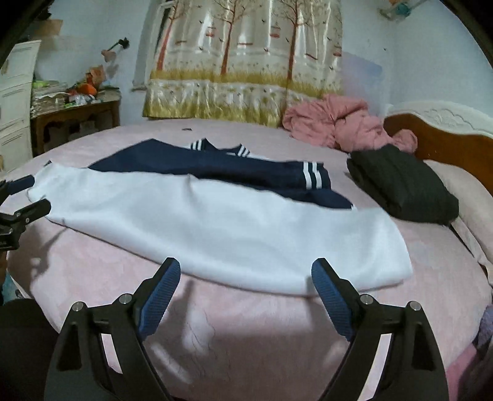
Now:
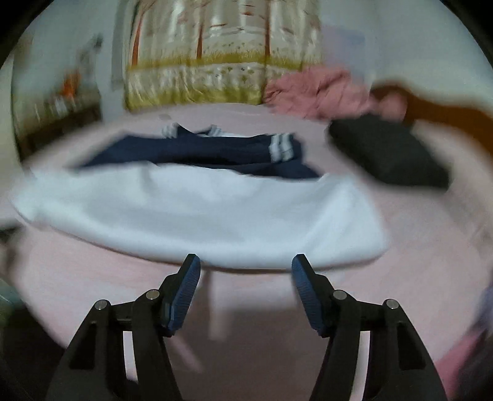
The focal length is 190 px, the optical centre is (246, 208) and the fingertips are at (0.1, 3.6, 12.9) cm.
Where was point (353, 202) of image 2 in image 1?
[389, 231]
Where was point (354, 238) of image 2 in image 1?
[386, 263]
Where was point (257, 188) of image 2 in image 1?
[300, 213]
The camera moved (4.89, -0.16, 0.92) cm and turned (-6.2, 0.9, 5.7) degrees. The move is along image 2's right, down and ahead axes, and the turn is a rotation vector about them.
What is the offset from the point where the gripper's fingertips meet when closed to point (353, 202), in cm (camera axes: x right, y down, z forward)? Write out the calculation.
Match in image 1: (389, 231)
Lens distortion: too large to triangulate
Depth ≈ 15.0 cm
Right of the camera ≈ 9.6 cm
Down from the camera ≈ -0.5 cm
From the fingertips = (right, down, depth) - fingertips = (9.6, -0.5, 15.0) - (0.1, 3.6, 12.9) = (9.5, -4.1, 2.1) cm
Is that point where the fingertips would close? no
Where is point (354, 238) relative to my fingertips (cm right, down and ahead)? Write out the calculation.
Match in image 1: (386, 263)
Lens distortion: too large to triangulate
Depth ≈ 13.5 cm
Right of the camera ≈ 8.8 cm
Down from the camera ≈ 2.4 cm
From the fingertips = (right, down, depth) - fingertips = (8.8, 2.4, 13.5) - (0.1, 3.6, 12.9) = (8.7, -1.2, 0.6) cm
Is that point where the fingertips would close? no
